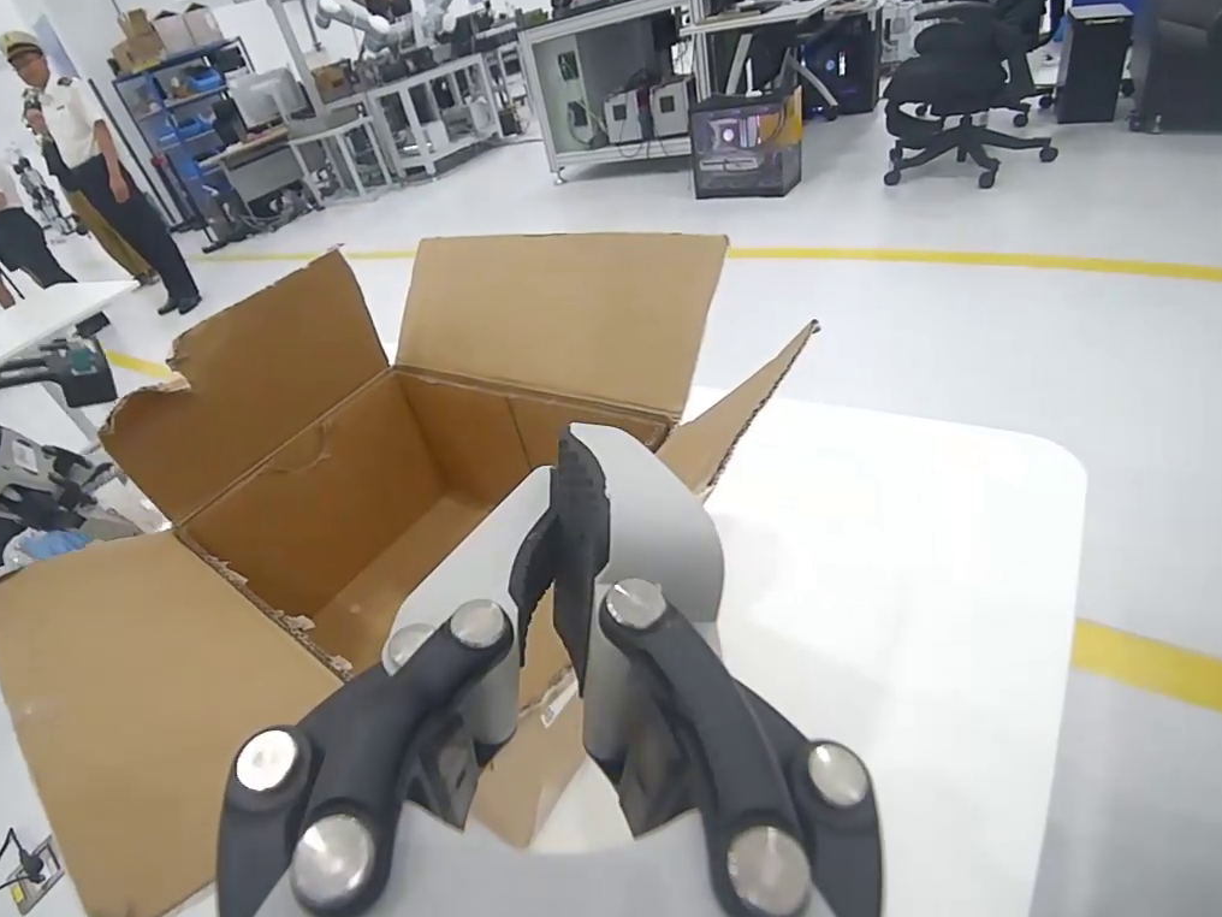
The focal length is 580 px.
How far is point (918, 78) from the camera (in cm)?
232.3
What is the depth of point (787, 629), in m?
0.418
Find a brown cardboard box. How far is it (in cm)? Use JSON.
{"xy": [315, 478], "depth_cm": 50.8}
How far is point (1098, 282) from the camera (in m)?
1.591
